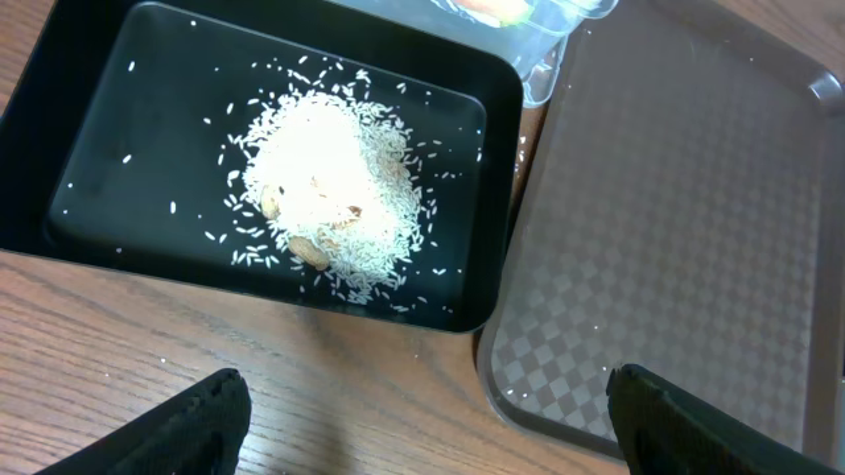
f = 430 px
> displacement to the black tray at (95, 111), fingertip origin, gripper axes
19.9 centimeters to the left; 2.9 centimeters up; 19.2 centimeters forward
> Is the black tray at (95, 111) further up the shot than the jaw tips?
yes
